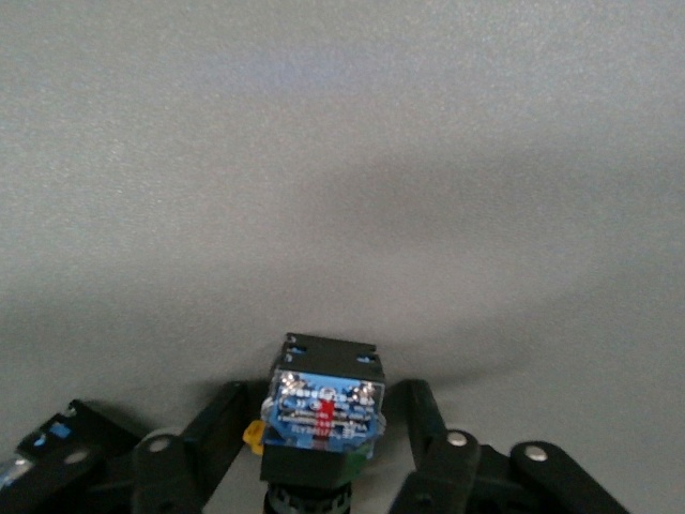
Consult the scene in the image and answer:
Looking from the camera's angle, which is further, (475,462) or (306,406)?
(306,406)

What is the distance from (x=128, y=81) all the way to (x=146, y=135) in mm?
16

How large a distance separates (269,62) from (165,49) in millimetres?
31

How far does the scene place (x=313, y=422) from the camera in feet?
0.41

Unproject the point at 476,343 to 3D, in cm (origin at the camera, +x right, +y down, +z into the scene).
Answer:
(4.8, 3.1, 15.0)

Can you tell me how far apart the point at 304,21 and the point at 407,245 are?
0.08 metres

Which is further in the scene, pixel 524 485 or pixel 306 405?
pixel 306 405

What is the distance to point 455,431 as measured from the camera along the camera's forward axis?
4.54 inches

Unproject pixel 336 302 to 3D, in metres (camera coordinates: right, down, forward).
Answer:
(-0.003, 0.015, 0.144)

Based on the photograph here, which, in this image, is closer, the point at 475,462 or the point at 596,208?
the point at 475,462

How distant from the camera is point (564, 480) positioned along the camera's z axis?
0.09 meters

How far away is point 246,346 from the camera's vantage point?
146 millimetres

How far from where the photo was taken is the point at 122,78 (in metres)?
0.12

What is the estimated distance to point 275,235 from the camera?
13.8 cm

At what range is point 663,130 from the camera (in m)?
0.14

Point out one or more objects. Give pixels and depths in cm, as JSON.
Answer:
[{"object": "blue-bodied button", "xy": [322, 411], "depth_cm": 12.5}]

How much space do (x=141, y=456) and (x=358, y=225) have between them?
0.09 metres

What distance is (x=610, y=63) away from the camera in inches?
5.21
